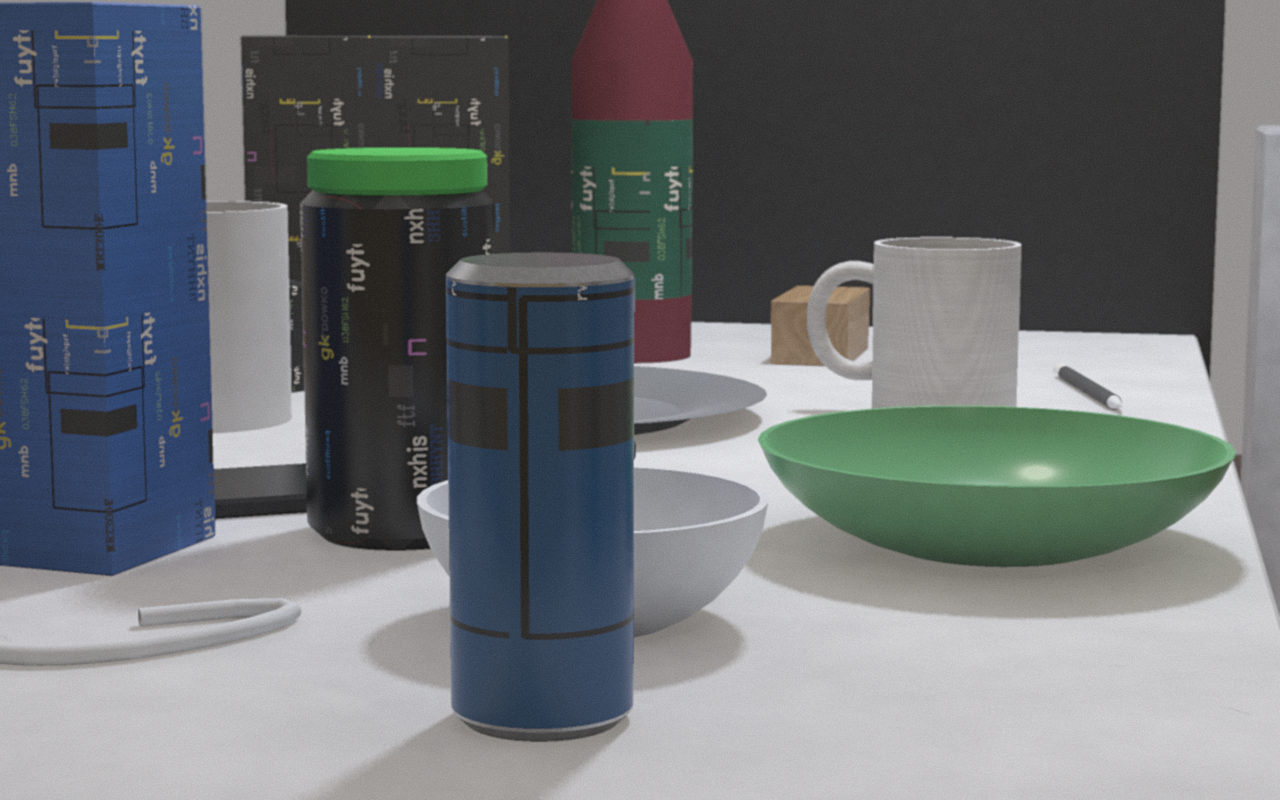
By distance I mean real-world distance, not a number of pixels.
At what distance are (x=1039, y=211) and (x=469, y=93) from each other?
42.6 cm

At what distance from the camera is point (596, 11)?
1.390 metres

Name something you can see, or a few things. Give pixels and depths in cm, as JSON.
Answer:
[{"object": "mug", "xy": [932, 322], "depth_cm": 115.8}, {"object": "pen", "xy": [1088, 386], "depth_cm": 126.1}]

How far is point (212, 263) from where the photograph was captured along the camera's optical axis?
112.8cm

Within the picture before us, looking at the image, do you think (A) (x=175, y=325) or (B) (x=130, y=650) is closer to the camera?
(B) (x=130, y=650)

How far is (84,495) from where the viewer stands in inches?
32.64

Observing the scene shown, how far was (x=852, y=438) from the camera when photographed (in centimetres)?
95.1

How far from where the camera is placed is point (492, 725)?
2.072 ft

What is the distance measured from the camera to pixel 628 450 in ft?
2.080

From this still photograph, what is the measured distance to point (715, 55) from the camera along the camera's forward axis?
5.178ft

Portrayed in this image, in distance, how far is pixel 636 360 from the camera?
1397 mm

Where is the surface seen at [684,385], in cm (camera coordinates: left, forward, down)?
(-2.4, 123.6, -0.8)

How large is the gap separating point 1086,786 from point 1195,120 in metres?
1.002

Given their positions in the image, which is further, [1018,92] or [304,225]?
[1018,92]

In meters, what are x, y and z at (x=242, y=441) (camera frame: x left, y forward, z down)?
(0.198, 1.118, 0.021)

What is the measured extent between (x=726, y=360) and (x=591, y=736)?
0.787 meters

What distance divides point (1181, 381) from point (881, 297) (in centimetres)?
24.6

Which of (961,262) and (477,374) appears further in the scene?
(961,262)
